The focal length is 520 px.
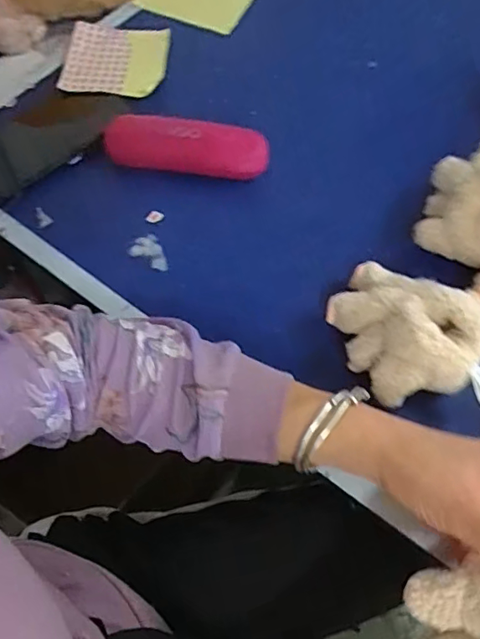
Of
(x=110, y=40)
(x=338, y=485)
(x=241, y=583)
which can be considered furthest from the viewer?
(x=110, y=40)

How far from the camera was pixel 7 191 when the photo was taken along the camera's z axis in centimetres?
51.5

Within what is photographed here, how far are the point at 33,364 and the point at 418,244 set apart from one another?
1.069 feet

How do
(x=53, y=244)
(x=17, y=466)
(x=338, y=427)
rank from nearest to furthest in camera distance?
(x=338, y=427)
(x=53, y=244)
(x=17, y=466)

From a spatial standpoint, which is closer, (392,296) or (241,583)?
(392,296)

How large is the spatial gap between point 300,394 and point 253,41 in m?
0.492

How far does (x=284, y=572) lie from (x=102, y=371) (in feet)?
0.756

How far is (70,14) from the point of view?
0.649 metres

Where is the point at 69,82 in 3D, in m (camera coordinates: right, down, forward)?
(-0.169, -0.234, 0.562)

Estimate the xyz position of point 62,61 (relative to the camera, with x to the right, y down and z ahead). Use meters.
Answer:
(-0.189, -0.274, 0.606)

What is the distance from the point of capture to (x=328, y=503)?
43.8 cm

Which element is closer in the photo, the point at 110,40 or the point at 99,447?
the point at 110,40

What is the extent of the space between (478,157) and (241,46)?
33.4 centimetres

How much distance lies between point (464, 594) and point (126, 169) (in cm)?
44.4

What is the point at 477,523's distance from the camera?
0.254 meters

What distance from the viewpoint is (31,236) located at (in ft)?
1.593

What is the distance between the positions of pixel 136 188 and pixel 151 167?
2.6cm

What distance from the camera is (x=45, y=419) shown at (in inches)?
12.47

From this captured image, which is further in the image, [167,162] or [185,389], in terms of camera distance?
[167,162]

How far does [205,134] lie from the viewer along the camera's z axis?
50.1 cm

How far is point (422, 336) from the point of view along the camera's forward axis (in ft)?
1.159

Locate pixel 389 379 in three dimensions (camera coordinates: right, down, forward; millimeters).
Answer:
(107, 44, 366)

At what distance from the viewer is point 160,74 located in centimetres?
59.2
